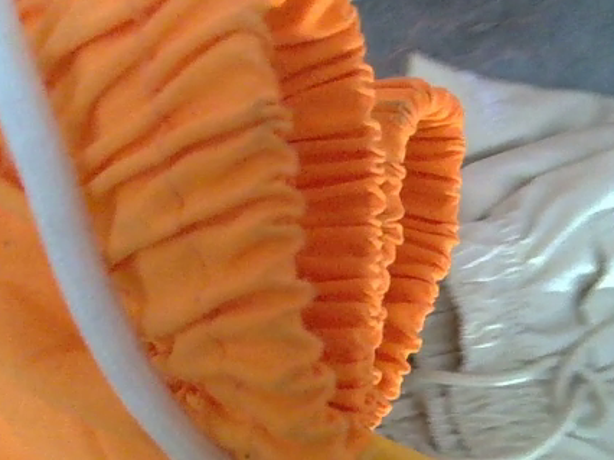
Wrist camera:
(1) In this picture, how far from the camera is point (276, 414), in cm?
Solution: 6.1
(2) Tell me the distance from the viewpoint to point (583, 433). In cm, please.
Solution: 25.0
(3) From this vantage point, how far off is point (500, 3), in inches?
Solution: 12.0
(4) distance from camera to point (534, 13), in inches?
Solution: 12.2
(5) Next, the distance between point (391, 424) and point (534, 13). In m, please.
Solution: 0.233
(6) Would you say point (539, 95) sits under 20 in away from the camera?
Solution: yes
